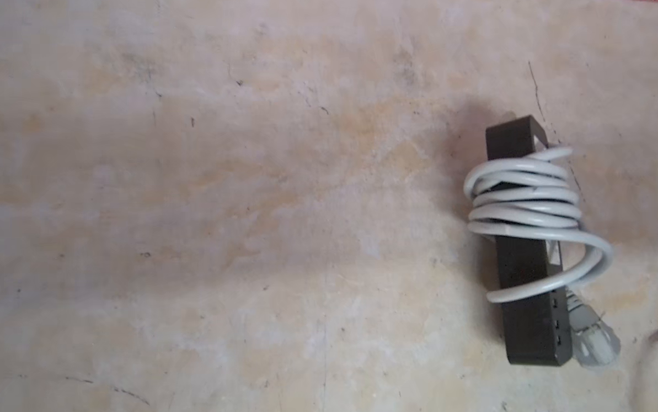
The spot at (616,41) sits 40.9 cm from the camera.
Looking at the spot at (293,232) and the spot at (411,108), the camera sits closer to the spot at (293,232).
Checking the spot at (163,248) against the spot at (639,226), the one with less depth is the spot at (163,248).
